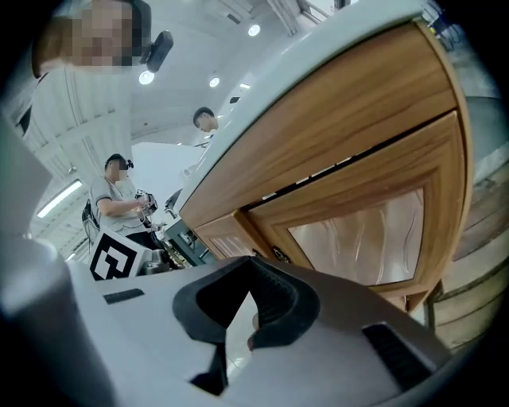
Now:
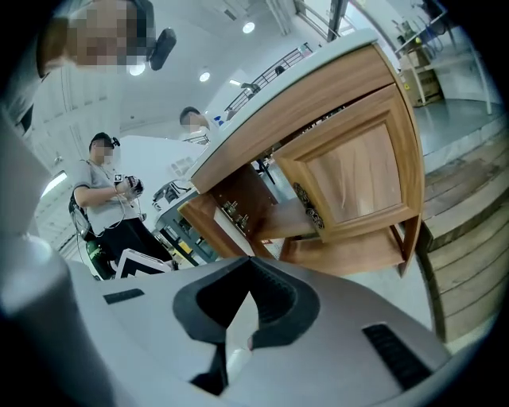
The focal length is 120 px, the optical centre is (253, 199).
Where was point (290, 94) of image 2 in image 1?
[252, 142]
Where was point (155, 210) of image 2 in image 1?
[168, 214]
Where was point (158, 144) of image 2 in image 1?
[171, 150]
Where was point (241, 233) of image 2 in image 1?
hidden
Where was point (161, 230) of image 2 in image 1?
[170, 240]
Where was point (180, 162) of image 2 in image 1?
[192, 168]
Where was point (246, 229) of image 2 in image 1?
hidden
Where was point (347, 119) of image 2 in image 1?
[354, 186]
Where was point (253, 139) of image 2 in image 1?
[219, 197]
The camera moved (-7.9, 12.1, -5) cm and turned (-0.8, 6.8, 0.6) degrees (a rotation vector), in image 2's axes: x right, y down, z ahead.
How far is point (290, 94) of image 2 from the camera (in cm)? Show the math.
Same point in image 1: (252, 142)
Lens distortion: too large to triangulate
Depth ≈ 16.1 cm
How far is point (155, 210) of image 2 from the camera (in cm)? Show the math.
Same point in image 1: (168, 214)
Lens distortion: too large to triangulate
Depth ≈ 254.1 cm
